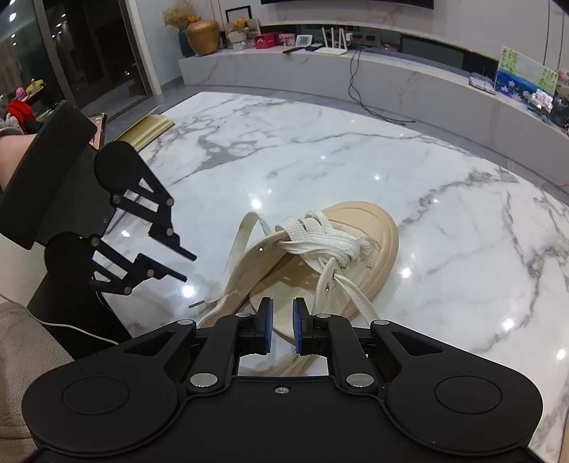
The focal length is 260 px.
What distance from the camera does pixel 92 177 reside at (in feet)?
0.527

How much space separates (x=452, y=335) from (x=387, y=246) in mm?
119

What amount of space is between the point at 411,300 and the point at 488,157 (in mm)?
1345

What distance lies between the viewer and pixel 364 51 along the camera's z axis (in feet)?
4.455

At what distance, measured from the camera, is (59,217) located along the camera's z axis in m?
0.143

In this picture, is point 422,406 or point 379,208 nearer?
point 422,406

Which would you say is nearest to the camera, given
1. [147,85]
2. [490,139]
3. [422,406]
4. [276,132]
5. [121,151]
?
[422,406]

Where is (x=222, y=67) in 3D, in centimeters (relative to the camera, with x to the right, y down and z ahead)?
(-51.8, -147.3, 189.8)

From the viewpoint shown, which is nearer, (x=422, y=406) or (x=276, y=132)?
(x=422, y=406)

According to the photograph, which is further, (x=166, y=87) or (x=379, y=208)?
(x=166, y=87)

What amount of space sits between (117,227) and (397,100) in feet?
5.016

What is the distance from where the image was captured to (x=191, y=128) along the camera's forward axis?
1.898 feet

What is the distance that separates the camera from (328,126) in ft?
1.635

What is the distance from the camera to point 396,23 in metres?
1.113

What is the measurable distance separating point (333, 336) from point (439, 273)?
0.242 meters

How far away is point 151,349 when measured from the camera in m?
0.076

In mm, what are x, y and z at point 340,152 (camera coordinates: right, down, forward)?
(98, -148, 432)

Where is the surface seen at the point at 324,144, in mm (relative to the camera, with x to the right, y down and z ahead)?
(75, -172, 454)

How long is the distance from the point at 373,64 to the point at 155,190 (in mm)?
1521

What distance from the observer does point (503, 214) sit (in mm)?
306

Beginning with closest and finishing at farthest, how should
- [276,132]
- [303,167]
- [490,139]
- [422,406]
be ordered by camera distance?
[422,406], [303,167], [276,132], [490,139]

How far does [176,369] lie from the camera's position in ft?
0.223

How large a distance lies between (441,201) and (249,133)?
384 millimetres
